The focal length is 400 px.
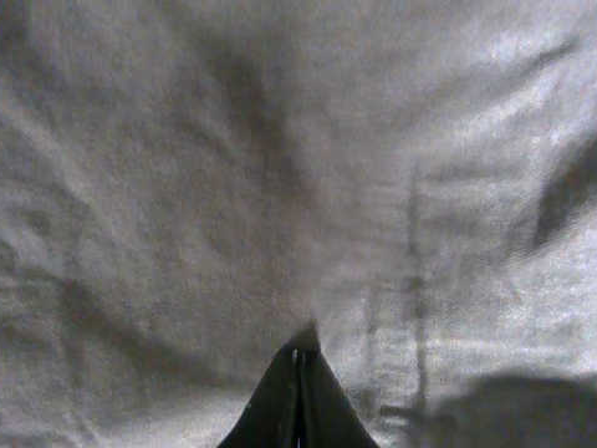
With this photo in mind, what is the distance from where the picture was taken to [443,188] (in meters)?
0.083

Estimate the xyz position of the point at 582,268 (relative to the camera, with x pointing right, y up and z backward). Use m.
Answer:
(0.059, -0.009, -0.083)

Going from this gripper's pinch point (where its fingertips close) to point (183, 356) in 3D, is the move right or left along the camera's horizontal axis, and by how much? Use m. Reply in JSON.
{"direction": "left", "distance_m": 0.032}

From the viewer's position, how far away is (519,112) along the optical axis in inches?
2.93

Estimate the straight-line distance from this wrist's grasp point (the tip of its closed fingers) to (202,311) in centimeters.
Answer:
3.0

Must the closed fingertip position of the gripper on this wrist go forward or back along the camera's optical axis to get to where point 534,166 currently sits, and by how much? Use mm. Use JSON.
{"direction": "back", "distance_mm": 18}

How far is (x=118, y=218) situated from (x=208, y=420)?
2.61 inches

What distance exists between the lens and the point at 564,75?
7.1cm

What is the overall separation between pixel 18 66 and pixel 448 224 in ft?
0.341

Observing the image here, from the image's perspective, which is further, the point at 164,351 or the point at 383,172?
the point at 164,351

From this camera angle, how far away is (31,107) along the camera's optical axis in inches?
3.77

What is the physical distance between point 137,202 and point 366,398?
7.6 centimetres

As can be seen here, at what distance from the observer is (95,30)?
8.5 cm

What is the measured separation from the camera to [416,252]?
9.0 cm

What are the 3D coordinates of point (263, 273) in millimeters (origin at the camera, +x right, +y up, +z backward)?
(-9, -12, -99)

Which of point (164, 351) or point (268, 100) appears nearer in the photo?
point (268, 100)

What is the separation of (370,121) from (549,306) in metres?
0.056

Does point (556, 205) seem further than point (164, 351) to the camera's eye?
No

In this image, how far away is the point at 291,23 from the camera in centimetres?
7.7

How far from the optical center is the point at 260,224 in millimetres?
95

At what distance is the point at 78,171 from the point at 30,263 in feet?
0.117

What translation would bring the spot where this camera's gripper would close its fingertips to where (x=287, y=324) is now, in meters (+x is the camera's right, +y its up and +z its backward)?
(-0.002, 0.009, -0.008)

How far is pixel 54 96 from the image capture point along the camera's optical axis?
0.093 metres

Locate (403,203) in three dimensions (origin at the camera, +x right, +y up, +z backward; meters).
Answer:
(0.022, 0.004, -0.086)

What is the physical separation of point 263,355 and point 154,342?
0.032 meters
